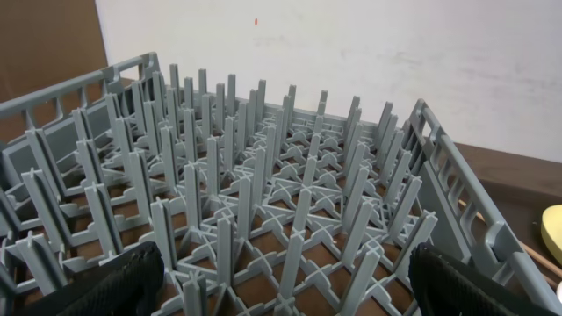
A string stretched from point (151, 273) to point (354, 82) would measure 54.2 centimeters.
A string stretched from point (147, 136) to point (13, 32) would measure 30.3 centimeters.
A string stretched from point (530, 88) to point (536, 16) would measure 12.1 centimeters.
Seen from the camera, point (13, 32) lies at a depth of 45.6 centimeters.
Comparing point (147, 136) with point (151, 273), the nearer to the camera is point (151, 273).
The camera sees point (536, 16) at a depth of 45.9 centimeters.
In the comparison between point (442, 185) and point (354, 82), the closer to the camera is point (442, 185).
